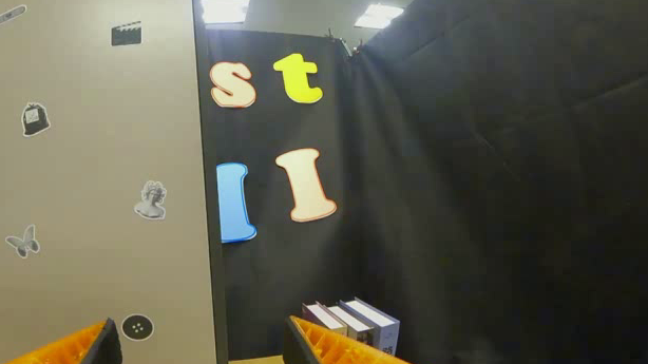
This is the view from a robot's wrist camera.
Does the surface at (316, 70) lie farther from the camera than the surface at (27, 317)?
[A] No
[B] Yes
[B] Yes
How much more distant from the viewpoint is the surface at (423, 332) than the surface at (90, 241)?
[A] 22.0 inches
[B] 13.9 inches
[A] 22.0 inches
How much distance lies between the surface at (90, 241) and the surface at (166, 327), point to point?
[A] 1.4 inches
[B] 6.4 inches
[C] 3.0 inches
[B] 6.4 inches
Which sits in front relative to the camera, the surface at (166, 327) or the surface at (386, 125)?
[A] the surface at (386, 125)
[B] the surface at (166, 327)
[B] the surface at (166, 327)
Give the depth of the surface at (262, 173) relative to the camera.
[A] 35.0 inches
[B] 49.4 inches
[B] 49.4 inches
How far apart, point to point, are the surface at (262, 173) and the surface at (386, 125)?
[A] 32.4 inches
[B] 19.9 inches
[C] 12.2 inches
[B] 19.9 inches
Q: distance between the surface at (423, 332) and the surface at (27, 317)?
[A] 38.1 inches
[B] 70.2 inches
[A] 38.1 inches
